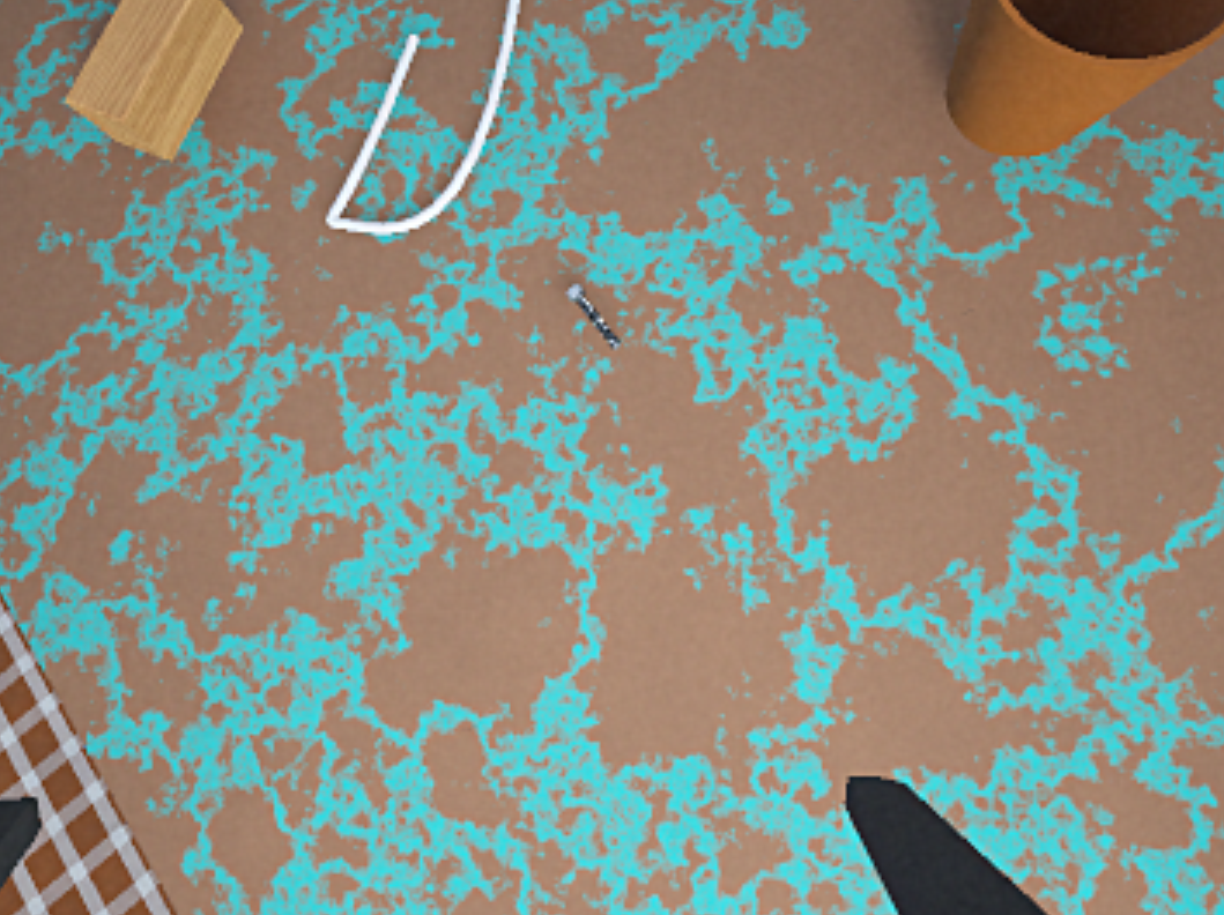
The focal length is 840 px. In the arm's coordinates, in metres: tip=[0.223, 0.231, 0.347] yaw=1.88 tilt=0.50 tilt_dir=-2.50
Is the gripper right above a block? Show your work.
Block: at (157, 60)
Where the gripper would land: (601, 635)
Gap right in the image ≈ -0.200 m
Gap up in the image ≈ 0.261 m
Image right, in the arm's axes = (cos(yaw), sin(yaw)) = (cos(1.88), sin(1.88)) = (-0.304, 0.953)
Image up, in the arm's axes = (-sin(yaw), cos(yaw)) = (-0.953, -0.304)
Move = gap right * image right + gap up * image up = -0.200 * (-0.304, 0.953) + 0.261 * (-0.953, -0.304) = (-0.188, -0.270) m
Goal = tip + move = (0.223, 0.231) + (-0.188, -0.270) = (0.035, -0.039) m
Distance to move = sqrt((-0.188)^2 + (-0.270)^2) = 0.329 m
Lined up (within 0.02 m)? 0.329 >= 0.02, so no
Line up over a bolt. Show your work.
Bolt: at (580, 299)
Where the gripper would land: (601, 635)
Gap right in the image ≈ -0.006 m
Gap up in the image ≈ 0.144 m
Image right, in the arm's axes = (cos(yaw), sin(yaw)) = (cos(1.88), sin(1.88)) = (-0.304, 0.953)
Image up, in the arm's axes = (-sin(yaw), cos(yaw)) = (-0.953, -0.304)
Move = gap right * image right + gap up * image up = -0.006 * (-0.304, 0.953) + 0.144 * (-0.953, -0.304) = (-0.135, -0.049) m
Goal = tip + move = (0.223, 0.231) + (-0.135, -0.049) = (0.088, 0.182) m
Distance to move = sqrt((-0.135)^2 + (-0.049)^2) = 0.144 m
Lined up already (within 0.02 m)? 0.144 >= 0.02, so no
